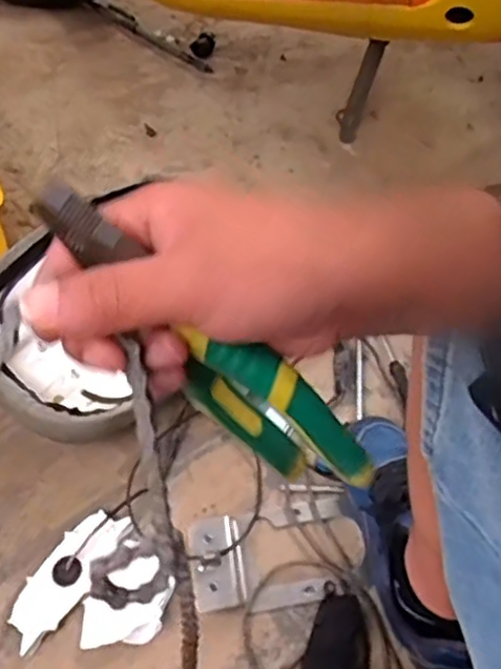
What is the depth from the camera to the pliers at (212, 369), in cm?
29.5
